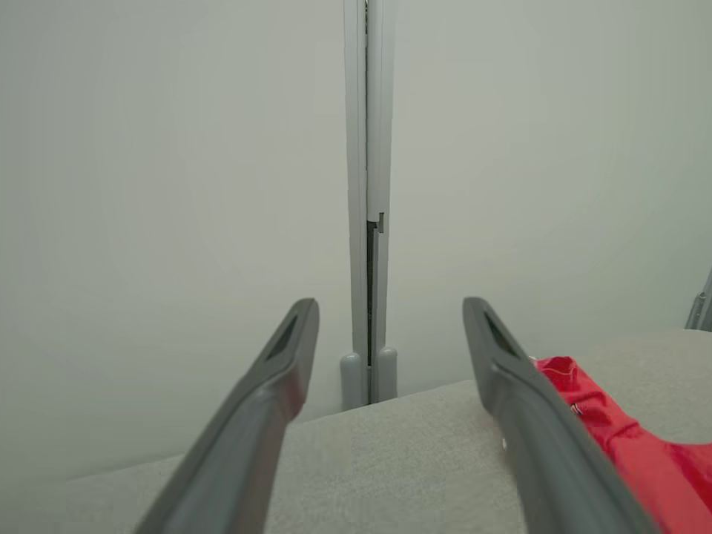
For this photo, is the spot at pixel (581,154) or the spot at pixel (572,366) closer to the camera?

the spot at pixel (572,366)

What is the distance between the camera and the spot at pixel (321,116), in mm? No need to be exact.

~536 mm

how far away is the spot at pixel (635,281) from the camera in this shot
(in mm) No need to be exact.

~827 mm

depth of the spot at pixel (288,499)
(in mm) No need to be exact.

~267 mm

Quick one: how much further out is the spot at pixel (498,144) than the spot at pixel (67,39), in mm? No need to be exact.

~177 mm

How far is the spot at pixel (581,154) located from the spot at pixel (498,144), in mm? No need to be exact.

~193 mm

